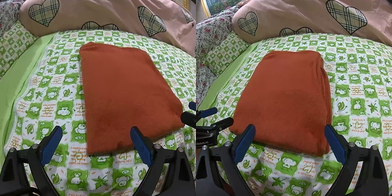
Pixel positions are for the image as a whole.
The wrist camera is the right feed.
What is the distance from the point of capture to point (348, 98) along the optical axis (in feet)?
0.636

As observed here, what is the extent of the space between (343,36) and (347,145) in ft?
1.486

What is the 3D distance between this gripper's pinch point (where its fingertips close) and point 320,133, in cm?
5.5

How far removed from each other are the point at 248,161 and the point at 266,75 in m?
0.235

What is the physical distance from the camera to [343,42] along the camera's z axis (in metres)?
0.307

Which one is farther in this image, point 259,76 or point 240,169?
point 259,76

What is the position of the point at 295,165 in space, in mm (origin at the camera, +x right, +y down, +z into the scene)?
(5, 122, 137)

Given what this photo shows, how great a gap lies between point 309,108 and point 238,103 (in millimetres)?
185

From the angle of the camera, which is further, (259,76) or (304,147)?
(259,76)

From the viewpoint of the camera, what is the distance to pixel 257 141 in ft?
0.585

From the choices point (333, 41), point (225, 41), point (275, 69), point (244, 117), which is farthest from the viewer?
point (225, 41)

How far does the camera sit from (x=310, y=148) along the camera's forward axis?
13.4cm

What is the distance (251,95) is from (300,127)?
0.489ft

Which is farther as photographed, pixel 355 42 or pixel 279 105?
pixel 355 42

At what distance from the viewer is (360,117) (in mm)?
153

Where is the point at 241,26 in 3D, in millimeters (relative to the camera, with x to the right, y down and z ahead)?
(-365, -512, 435)

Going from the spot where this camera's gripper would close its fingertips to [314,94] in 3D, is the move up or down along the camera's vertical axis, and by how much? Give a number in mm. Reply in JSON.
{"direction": "up", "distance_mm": 47}

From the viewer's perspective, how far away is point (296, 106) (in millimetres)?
176

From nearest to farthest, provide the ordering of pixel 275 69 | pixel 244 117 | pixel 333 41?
pixel 244 117, pixel 275 69, pixel 333 41

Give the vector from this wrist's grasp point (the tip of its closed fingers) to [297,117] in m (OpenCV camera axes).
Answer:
(0.012, -0.005, 0.036)

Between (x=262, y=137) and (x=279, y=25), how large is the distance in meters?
0.528

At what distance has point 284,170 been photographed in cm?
13.2

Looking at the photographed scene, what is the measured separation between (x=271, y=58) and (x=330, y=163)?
0.353 m

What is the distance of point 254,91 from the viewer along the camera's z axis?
9.02 inches

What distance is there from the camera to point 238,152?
0.060m

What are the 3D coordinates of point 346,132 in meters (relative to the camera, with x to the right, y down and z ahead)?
(0.100, 0.065, 0.147)

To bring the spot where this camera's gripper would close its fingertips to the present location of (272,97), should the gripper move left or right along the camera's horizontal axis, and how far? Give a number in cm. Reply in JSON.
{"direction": "left", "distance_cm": 4.2}
